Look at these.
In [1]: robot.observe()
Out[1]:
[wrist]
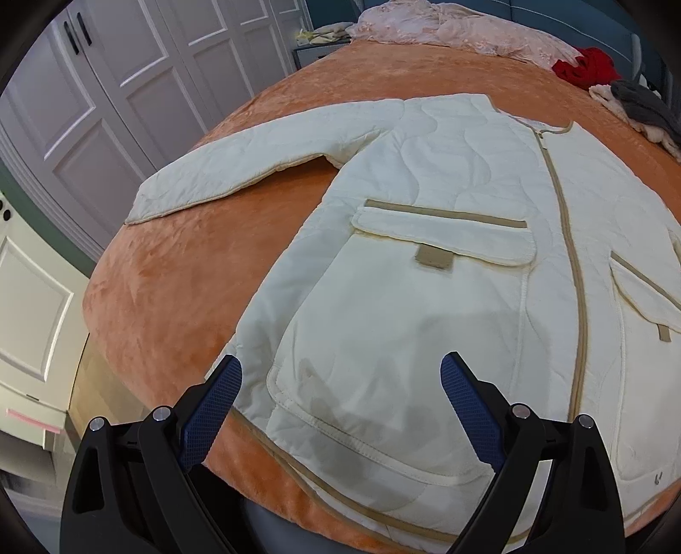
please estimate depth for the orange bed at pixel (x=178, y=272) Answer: ~26.5 centimeters
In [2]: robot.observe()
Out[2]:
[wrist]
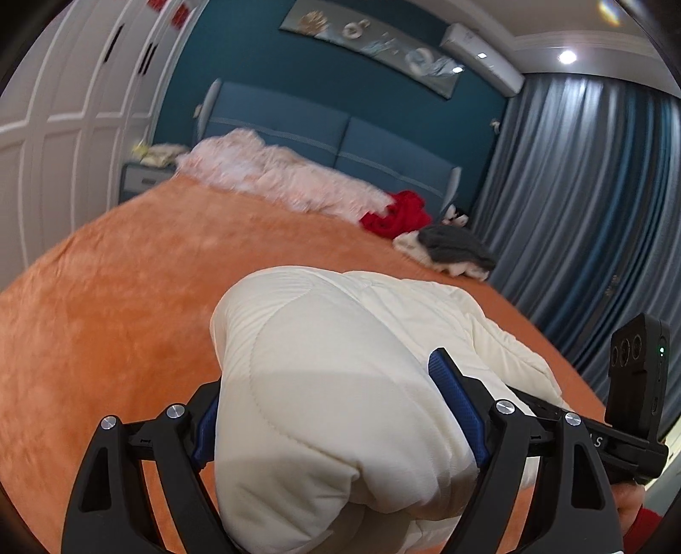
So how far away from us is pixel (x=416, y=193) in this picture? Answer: ~168.5 centimeters
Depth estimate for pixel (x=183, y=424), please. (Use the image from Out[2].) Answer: ~6.5 centimeters
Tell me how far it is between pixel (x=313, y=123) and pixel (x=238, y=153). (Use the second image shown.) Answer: ~62.6 centimeters
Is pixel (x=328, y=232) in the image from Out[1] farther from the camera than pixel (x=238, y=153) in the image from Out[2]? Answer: no
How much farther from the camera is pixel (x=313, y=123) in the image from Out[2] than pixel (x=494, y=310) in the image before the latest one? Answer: 135.6 centimeters
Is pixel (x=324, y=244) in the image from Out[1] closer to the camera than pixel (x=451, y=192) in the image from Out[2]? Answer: yes
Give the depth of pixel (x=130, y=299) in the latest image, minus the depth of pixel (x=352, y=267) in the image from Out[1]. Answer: 14.1 centimeters
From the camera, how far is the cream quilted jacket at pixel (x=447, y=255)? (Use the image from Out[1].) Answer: ~19.0 centimeters
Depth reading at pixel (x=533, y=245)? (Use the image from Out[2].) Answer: ~152.7 centimeters
